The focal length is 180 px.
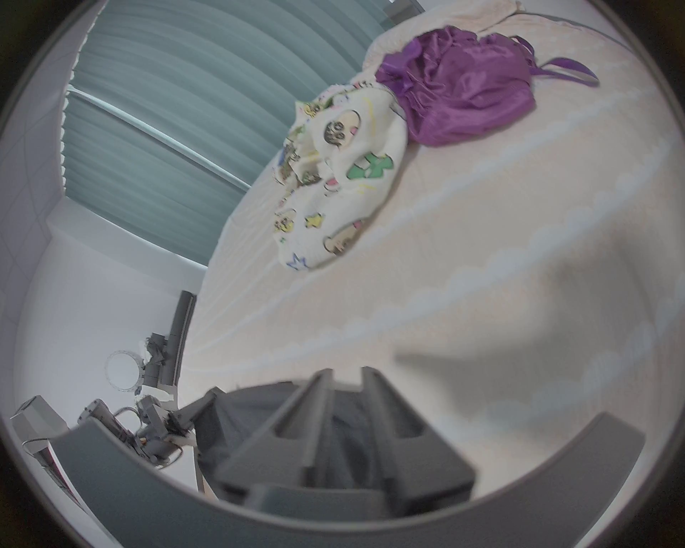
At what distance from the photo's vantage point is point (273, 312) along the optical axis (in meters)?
0.240

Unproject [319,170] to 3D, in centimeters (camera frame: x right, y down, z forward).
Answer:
(-3.2, -15.1, 24.6)

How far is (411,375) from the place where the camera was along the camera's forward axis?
100 mm

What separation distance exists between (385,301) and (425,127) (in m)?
0.167

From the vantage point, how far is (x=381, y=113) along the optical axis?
14.3 centimetres

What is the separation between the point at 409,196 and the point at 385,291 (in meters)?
0.088

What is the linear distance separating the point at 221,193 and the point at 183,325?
5.393 feet

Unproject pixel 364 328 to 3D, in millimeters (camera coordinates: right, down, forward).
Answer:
(17, 40, 136)

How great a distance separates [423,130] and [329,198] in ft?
0.393

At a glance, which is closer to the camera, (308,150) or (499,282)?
(499,282)

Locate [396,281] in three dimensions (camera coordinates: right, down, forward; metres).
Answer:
(0.040, 0.005, 0.132)

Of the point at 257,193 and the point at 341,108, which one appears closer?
the point at 341,108

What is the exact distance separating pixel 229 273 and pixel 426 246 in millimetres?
577

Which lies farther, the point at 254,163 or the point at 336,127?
the point at 254,163

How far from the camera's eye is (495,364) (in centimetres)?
7.2

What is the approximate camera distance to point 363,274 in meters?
0.156

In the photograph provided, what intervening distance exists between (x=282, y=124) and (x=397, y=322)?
1561 mm

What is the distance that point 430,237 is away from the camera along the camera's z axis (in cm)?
12.5

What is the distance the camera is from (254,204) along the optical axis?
69.3cm

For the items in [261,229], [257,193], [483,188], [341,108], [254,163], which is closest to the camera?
[483,188]

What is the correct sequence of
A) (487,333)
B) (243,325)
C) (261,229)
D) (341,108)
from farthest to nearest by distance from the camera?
(261,229)
(243,325)
(341,108)
(487,333)

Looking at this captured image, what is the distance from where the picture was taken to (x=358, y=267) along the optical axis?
0.536ft

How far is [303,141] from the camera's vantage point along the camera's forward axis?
20.3 centimetres
